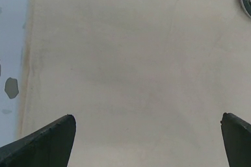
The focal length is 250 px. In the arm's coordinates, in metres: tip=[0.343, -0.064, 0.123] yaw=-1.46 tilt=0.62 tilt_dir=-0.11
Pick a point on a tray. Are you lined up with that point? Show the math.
Tray: at (249, 15)
Where the gripper would land if lowered vertically: (135, 74)
Gap right in the picture ≈ 0.113 m
Gap up in the picture ≈ 0.059 m
Picture right, in the arm's axes = (cos(yaw), sin(yaw)) = (cos(-1.46), sin(-1.46)) = (0.111, -0.994)
Picture up, in the arm's axes = (-sin(yaw), cos(yaw)) = (0.994, 0.111)
Move = gap right × picture right + gap up × picture up = 0.113 × (0.111, -0.994) + 0.059 × (0.994, 0.111) = (0.071, -0.106) m
New position = tip + move = (0.343, -0.064) + (0.071, -0.106) = (0.414, -0.170) m
Length of the move = √(0.071² + (-0.106)²) = 0.128 m
Lined up (within 0.02 m)? 0.128 ≥ 0.02, so no
